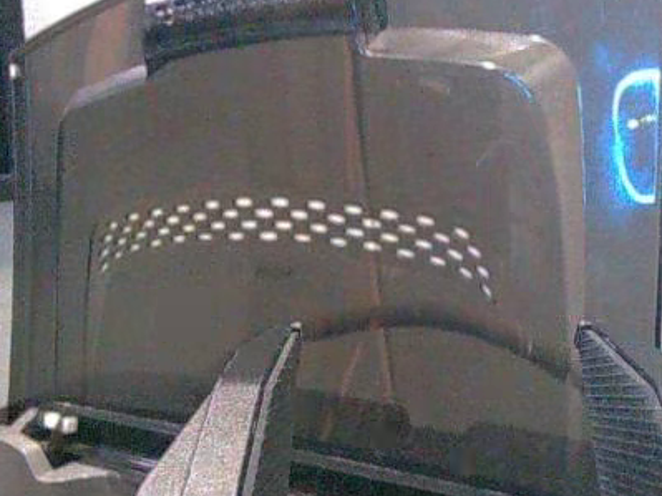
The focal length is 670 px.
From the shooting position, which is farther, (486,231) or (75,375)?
(75,375)

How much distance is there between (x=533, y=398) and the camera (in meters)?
0.299

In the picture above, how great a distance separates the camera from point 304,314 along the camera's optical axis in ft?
1.209

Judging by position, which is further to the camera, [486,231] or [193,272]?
[193,272]

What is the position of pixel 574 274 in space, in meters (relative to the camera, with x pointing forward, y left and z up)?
(0.284, -0.106, -0.011)

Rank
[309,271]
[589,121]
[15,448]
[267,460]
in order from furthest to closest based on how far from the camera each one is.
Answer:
[15,448]
[309,271]
[589,121]
[267,460]

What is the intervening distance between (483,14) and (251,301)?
198mm

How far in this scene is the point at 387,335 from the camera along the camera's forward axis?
341 millimetres

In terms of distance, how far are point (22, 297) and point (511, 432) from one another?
347 mm

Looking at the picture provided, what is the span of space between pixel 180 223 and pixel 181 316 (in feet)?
0.186

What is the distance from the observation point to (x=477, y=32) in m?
0.302

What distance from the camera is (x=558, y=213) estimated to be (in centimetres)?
28.7

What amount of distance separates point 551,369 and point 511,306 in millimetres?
33

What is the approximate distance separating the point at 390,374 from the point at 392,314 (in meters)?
0.031

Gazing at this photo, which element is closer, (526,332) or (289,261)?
(526,332)

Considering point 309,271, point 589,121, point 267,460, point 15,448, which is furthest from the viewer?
point 15,448

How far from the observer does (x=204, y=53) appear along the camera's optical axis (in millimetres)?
378

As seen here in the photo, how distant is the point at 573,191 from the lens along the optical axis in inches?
11.09

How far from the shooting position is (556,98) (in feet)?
0.924

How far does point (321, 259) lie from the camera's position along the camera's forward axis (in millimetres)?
358

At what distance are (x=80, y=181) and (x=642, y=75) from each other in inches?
13.52

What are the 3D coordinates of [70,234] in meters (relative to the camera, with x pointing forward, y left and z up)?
(0.454, 0.172, 0.009)

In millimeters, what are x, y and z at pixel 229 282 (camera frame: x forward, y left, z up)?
(393, 58, -20)
